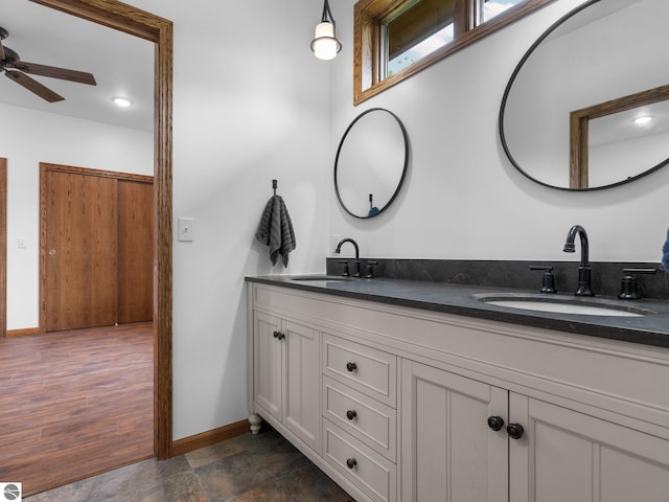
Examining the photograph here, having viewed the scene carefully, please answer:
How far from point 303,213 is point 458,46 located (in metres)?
1.22

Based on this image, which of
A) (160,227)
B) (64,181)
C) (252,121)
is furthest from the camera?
(64,181)

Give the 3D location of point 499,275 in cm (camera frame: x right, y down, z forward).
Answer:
(67, 10, 142)

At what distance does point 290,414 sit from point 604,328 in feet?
4.47

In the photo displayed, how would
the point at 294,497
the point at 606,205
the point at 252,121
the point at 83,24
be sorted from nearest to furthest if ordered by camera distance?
the point at 606,205, the point at 294,497, the point at 252,121, the point at 83,24

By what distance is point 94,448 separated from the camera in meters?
1.78

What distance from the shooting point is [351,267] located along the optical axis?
7.08 feet

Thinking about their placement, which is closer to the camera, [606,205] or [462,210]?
[606,205]

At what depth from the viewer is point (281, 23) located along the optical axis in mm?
2129

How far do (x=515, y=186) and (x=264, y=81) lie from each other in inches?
60.0

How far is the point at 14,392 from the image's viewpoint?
7.89 feet

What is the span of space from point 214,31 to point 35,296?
3908 mm

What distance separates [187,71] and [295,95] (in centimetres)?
65

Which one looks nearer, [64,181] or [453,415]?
[453,415]

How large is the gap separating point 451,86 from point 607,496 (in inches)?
61.5

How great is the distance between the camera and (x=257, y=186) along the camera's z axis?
80.4 inches

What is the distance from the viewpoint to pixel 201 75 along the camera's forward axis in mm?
1854

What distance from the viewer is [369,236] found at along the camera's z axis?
2.07 meters

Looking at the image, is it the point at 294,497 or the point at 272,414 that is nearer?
the point at 294,497

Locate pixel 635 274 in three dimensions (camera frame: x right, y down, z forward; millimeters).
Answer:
(917, 72, 1068)

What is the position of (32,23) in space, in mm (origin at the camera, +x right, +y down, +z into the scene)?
(-2174, -1639, 2525)

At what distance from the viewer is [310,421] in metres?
1.49

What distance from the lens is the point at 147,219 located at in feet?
15.7
